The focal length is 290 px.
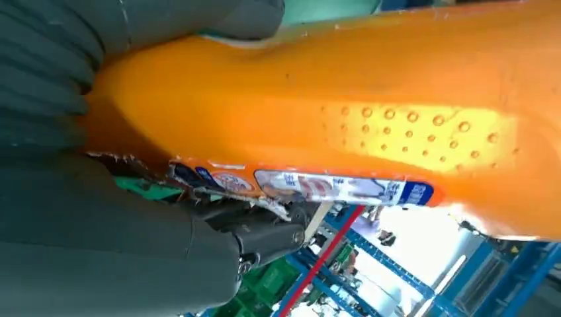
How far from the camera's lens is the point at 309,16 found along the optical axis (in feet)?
1.661
